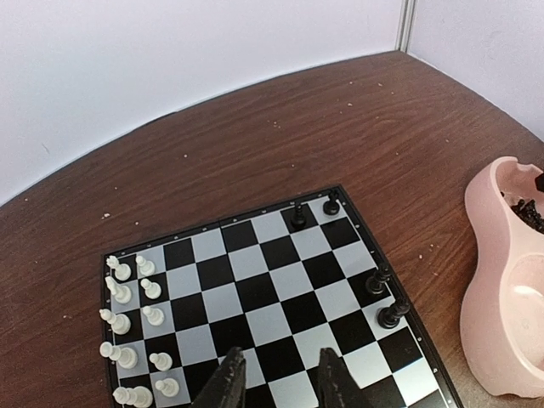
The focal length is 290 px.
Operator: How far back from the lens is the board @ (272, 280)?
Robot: 25.2 cm.
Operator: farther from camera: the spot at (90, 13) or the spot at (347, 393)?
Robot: The spot at (90, 13).
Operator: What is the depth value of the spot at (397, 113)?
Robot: 43.9 cm.
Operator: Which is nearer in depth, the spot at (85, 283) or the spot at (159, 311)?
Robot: The spot at (159, 311).
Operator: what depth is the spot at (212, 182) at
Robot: 35.4 cm.
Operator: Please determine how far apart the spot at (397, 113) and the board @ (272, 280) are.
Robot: 36.0 cm.
